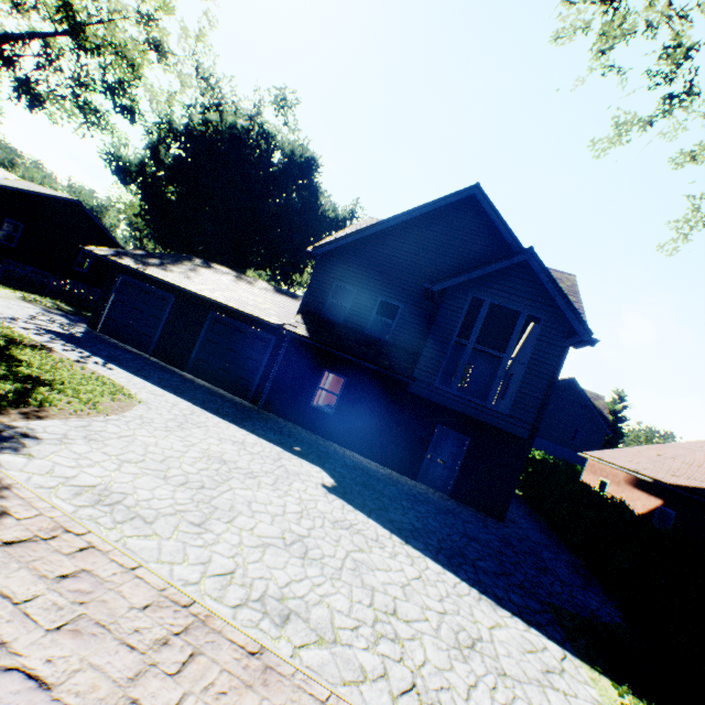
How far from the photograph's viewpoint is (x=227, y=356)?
15414 mm

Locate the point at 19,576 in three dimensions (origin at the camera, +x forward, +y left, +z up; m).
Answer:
(3.34, 3.16, -2.13)

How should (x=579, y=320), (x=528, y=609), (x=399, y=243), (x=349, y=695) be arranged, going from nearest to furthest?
(x=349, y=695), (x=528, y=609), (x=579, y=320), (x=399, y=243)

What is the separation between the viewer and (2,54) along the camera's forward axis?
44.6 feet

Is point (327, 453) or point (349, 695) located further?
point (327, 453)

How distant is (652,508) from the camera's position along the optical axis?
14.2 m

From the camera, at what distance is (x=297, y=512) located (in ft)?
22.8

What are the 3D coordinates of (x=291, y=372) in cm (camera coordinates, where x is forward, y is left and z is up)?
(1462, 254, -85)

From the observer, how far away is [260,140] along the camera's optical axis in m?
40.8

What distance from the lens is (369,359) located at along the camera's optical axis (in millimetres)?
12766

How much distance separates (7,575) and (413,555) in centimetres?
620

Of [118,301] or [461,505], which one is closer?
[461,505]

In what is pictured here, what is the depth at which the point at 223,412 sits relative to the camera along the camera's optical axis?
1185 cm

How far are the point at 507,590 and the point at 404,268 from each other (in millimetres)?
10827

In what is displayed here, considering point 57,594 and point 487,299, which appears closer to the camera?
point 57,594

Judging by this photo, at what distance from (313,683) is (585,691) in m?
4.35

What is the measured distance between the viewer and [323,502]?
7883mm

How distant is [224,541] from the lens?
5.15 meters

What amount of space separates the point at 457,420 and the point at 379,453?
3.18 m

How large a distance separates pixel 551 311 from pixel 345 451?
8.71 meters

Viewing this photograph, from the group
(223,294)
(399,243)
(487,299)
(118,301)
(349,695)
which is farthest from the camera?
(118,301)

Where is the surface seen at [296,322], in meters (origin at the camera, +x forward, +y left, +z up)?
(14.01, 2.21, 1.20)

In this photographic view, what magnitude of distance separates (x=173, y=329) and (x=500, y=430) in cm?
1444
